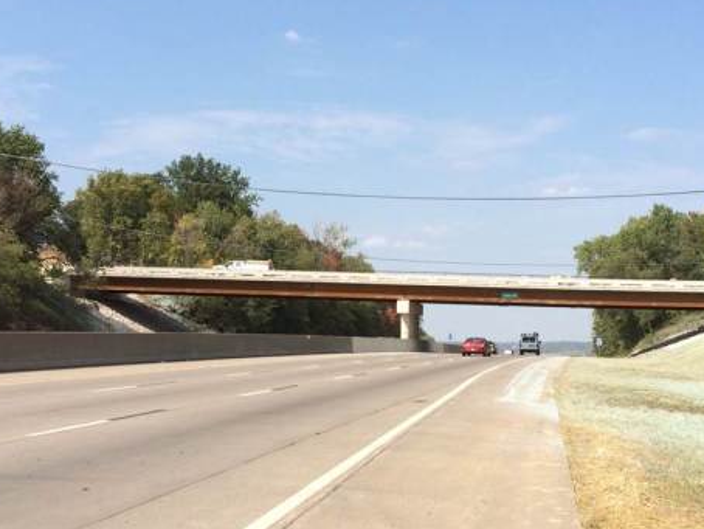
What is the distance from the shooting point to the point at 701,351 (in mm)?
50169

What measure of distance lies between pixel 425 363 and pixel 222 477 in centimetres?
3444

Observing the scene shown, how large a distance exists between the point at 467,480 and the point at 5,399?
11.7m

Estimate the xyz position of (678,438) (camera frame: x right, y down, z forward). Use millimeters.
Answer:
(5109, 2719, 14494)

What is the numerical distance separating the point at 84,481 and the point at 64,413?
22.8 feet

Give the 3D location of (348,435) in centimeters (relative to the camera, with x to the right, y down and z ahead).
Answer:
(-6, 254, 1399)

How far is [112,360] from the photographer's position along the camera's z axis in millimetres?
34821

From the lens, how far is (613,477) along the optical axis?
10100mm

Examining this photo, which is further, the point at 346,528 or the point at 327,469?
the point at 327,469

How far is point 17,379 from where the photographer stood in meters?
25.0

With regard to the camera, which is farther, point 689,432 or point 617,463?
point 689,432

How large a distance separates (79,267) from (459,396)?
194 ft

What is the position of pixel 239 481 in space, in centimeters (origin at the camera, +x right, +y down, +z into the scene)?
(-116, 224, 970)

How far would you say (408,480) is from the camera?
1011cm

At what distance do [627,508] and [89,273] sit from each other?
238ft

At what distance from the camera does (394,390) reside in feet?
79.4

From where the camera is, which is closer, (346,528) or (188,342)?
(346,528)

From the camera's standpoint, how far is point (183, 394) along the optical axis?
2081cm

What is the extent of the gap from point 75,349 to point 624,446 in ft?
77.4

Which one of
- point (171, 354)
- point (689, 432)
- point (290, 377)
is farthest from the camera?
point (171, 354)

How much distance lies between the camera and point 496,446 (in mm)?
13294

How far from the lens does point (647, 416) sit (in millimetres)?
17891

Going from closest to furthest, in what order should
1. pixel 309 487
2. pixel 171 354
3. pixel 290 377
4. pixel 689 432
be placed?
1. pixel 309 487
2. pixel 689 432
3. pixel 290 377
4. pixel 171 354
